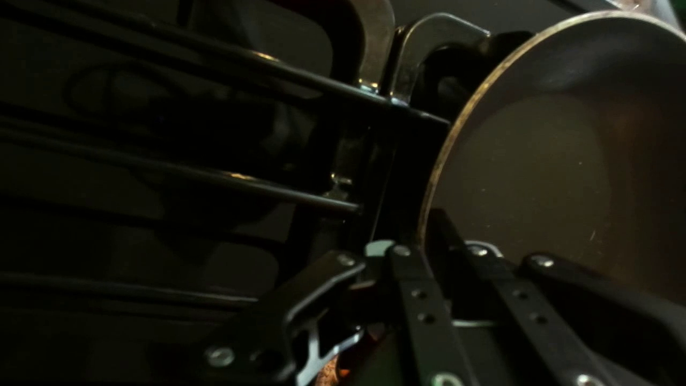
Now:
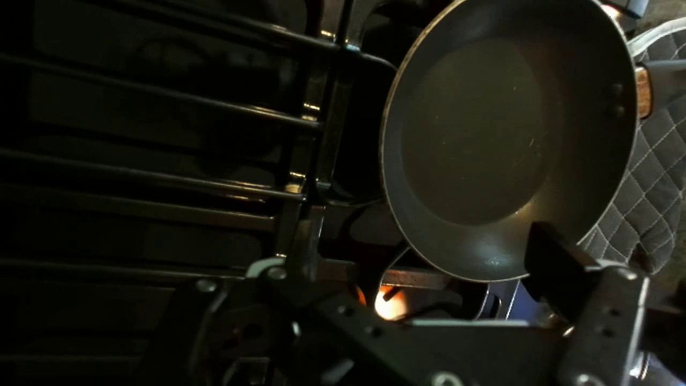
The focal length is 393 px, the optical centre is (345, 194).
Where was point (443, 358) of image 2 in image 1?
on the gripper
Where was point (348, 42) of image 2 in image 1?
[393, 95]
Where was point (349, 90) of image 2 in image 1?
[391, 157]
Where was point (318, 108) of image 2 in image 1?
[350, 181]
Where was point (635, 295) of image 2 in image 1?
on the gripper
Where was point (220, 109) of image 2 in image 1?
[218, 184]
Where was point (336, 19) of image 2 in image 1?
[380, 65]
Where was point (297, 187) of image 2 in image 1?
hidden
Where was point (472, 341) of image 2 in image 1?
on the gripper
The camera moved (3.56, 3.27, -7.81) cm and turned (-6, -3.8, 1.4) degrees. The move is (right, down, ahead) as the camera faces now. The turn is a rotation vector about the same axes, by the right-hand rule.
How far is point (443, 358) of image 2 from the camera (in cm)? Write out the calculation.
In image 1: it moves with the camera, so can't triangulate
Depth ≈ 7.5 cm
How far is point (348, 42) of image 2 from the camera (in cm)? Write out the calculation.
In image 1: (393, 95)
Lens distortion: small
Without the rotation = (393, 95) rotated by (6, 3.8, -1.4) degrees = (419, 47)
Shift in x = 419 - 348 = 71 px
Pixels from centre = 419 - 345 = 74 px
Depth = (focal length · move right - pixels from centre · move ahead) / shift = (393 · 3.56 - 74 · (-7.81)) / 71 = (1399.08 - (-577.94)) / 71 = 1977.02 / 71 = 27.8 cm
